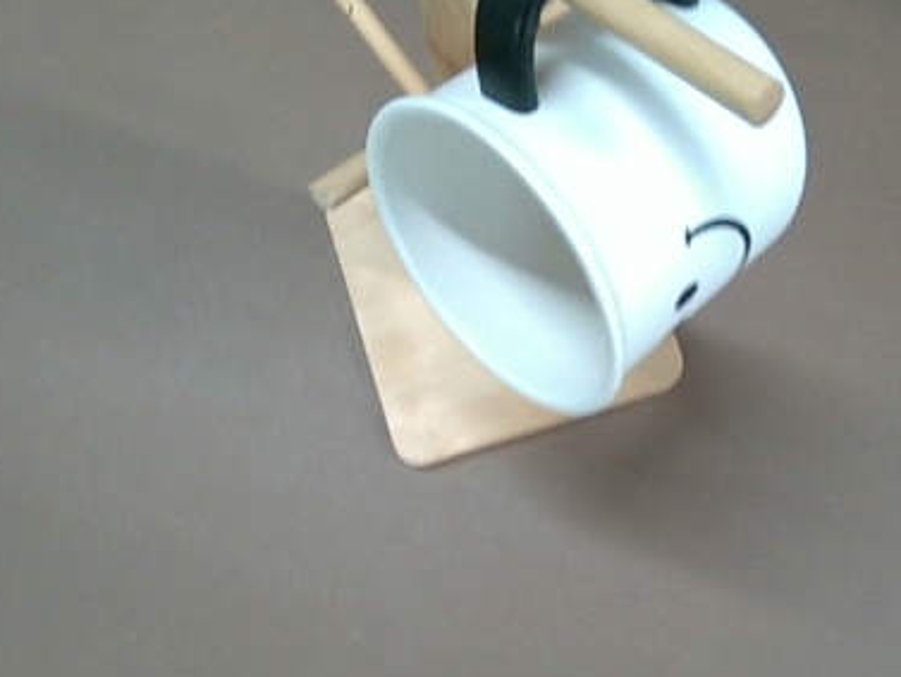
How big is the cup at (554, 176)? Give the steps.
True size ≈ 12.1 cm
Edge pixels: (428, 301), (727, 6)
Apparent size = √((727 - 428)² + (301 - 6)²) = 420 px
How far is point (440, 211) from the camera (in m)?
0.273
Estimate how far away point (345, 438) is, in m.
0.496
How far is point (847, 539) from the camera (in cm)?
49.2
